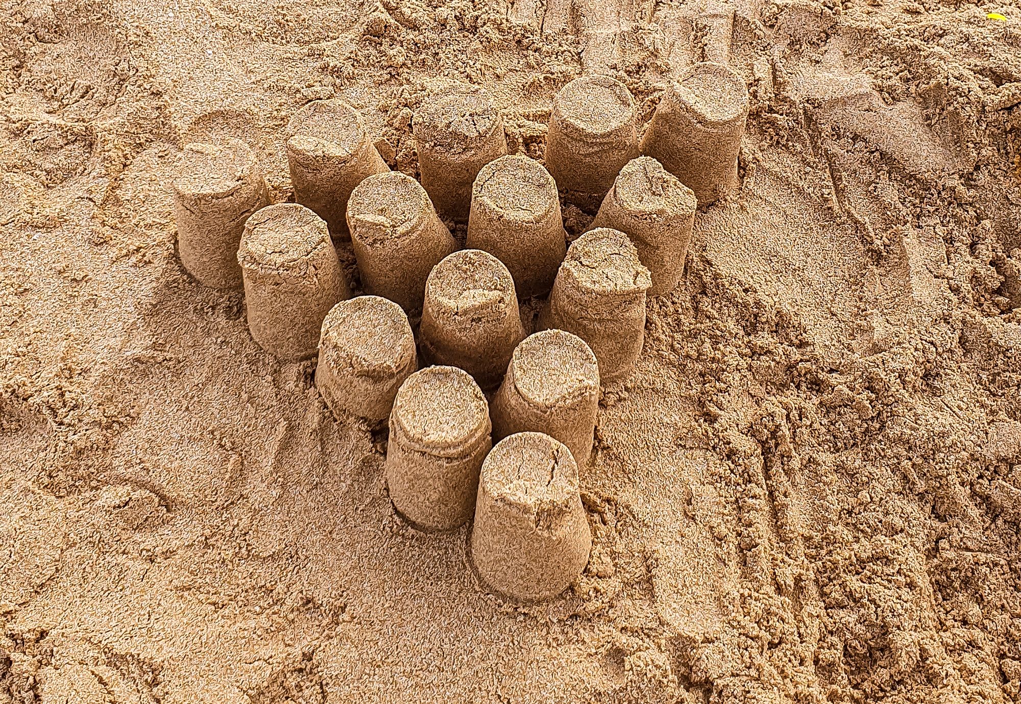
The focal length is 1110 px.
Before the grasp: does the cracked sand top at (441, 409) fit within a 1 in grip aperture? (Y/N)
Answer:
N
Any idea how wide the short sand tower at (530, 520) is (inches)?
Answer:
3.2
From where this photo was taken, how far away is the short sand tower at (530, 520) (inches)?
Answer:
30.9
